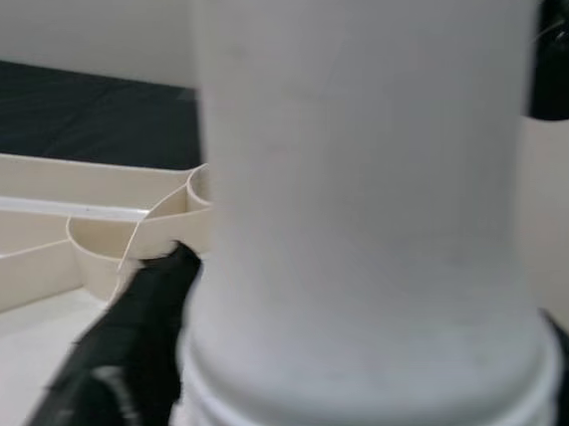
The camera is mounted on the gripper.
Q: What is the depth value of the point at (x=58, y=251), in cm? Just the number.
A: 22
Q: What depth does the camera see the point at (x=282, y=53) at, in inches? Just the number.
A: 2
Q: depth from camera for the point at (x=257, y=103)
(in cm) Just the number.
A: 6
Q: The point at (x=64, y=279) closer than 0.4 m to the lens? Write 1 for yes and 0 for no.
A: 1
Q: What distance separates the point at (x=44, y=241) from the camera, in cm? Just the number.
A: 24
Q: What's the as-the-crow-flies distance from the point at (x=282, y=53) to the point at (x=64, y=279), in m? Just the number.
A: 0.22
